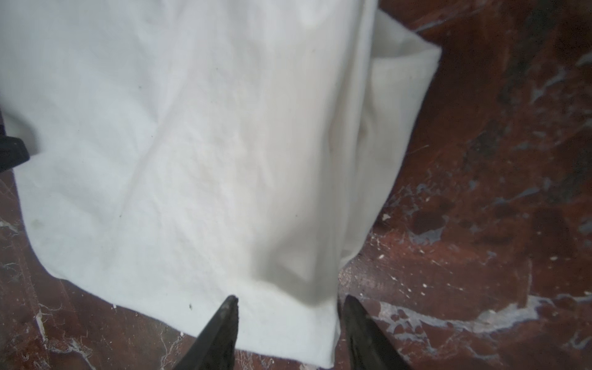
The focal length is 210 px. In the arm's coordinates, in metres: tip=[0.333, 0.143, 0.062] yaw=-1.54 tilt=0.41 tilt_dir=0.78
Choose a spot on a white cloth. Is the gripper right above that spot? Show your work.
White cloth: at (212, 124)
Going straight down, the gripper lands at: (307, 250)
Offset right in the image: about -0.042 m
Offset up in the image: about 0.076 m
Image right, in the arm's axes = (cos(yaw), sin(yaw)) = (cos(-1.54), sin(-1.54)) = (0.031, -1.000)
Image up, in the arm's axes = (-sin(yaw), cos(yaw)) = (1.000, 0.031)
Move = offset right * image right + offset up * image up = -0.042 * (0.031, -1.000) + 0.076 * (1.000, 0.031) = (0.075, 0.044) m
New position = tip + move = (0.333, 0.143) + (0.075, 0.044) = (0.408, 0.187) m
Distance to move = sqrt(0.075^2 + 0.044^2) = 0.087 m
Lined up (within 0.02 m)? 0.087 >= 0.02, so no
